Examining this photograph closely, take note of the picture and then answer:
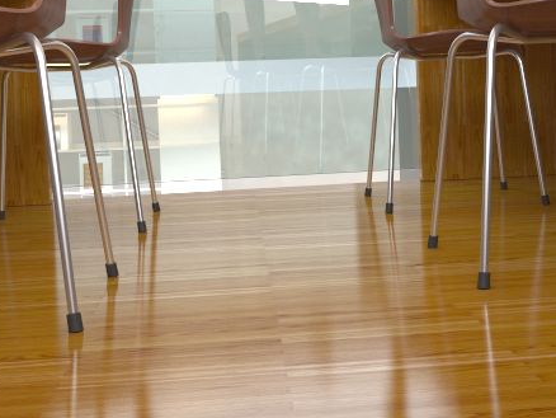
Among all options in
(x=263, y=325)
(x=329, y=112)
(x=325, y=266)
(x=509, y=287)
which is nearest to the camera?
(x=263, y=325)

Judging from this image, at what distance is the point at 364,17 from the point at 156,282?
1.72 metres

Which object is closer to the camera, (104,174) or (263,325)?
(263,325)

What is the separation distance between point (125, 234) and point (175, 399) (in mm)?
1305

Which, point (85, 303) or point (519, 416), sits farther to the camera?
point (85, 303)

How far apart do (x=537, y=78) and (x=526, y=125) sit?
143mm

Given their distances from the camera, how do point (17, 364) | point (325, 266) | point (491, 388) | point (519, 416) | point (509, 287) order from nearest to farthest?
point (519, 416) → point (491, 388) → point (17, 364) → point (509, 287) → point (325, 266)

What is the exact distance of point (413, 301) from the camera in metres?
1.47

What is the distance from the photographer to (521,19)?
62.0 inches

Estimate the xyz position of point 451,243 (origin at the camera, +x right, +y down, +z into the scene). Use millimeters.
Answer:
(306, 61, 1982)

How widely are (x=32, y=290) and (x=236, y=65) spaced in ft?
5.30

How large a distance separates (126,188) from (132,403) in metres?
8.13

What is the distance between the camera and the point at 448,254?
185cm

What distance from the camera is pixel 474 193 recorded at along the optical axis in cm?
284

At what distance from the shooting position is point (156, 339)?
4.37ft

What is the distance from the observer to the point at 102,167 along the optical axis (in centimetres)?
322

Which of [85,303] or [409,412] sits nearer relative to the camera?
[409,412]

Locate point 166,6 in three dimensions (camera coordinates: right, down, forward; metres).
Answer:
(-0.31, -0.57, 3.19)

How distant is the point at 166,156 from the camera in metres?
3.23

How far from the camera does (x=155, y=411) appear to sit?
1.04 metres

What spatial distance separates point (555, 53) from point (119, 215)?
54.2 inches

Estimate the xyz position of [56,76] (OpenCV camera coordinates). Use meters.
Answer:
(-0.61, -0.37, 3.18)

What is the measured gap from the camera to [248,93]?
128 inches
